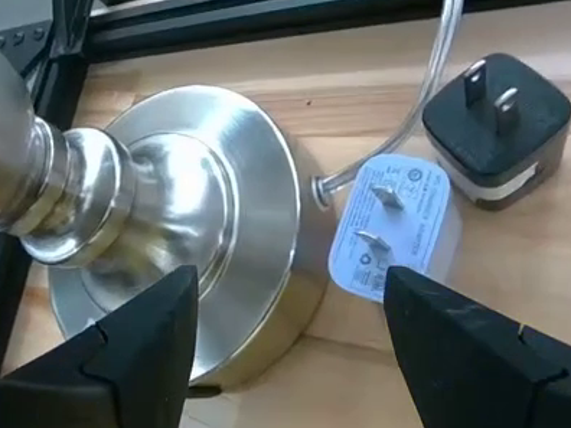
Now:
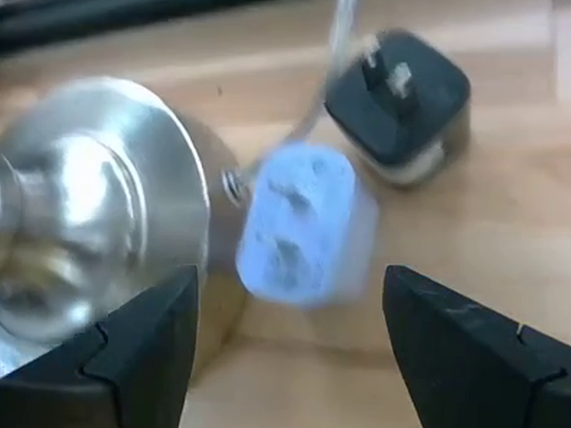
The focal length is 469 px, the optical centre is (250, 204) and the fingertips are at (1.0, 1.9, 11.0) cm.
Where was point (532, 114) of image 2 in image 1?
out of view
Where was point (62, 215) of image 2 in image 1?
[166, 204]
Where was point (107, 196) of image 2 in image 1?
[207, 190]
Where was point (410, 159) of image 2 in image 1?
[502, 176]
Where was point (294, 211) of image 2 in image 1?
[388, 213]
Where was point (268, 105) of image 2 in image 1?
[358, 118]
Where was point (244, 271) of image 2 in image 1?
[335, 269]
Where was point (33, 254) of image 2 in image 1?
[137, 238]
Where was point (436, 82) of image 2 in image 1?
[537, 104]
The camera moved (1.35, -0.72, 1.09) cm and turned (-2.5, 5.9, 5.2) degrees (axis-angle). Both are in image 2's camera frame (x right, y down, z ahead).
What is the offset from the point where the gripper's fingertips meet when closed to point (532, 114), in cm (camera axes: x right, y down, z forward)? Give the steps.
Same point in image 1: out of view, so can't triangulate
Depth ≈ 14.6 cm
Right of the camera = (x - centre x) × depth / focal length = (532 - 250) × 14.6 / 469 = 8.8 cm
Down from the camera = (y - centre y) × depth / focal length = (114 - 204) × 14.6 / 469 = -2.8 cm
Offset = (right, down, depth) - fingertips = (8.8, -2.8, 14.6) - (1.0, 1.9, 11.0) = (7.8, -4.7, 3.6) cm
Between the fingers? no
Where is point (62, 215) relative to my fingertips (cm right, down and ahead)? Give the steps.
Same point in image 1: (166, 204)
Lens distortion: small
With the camera's turn undone = (166, 204) rotated by (2.5, -5.9, -5.2) degrees = (114, 193)
Disparity in x = 114 - 62 = 52 px
Pixels from centre = 114 - 250 = -136 px
Depth = (focal length × move right - pixels from centre × move ahead) / disparity = (469 × 1.35 - (-136) × 1.09) / 52 = (633.15 - (-148.24)) / 52 = 781.39 / 52 = 15.0 cm
Right of the camera = (x - centre x) × depth / focal length = (62 - 250) × 15.0 / 469 = -6.0 cm
Down from the camera = (y - centre y) × depth / focal length = (215 - 204) × 15.0 / 469 = 0.4 cm
Offset = (right, down, depth) - fingertips = (-6.0, 0.4, 15.0) - (1.0, 1.9, 11.0) = (-7.0, -1.5, 4.0) cm
Between the fingers? no
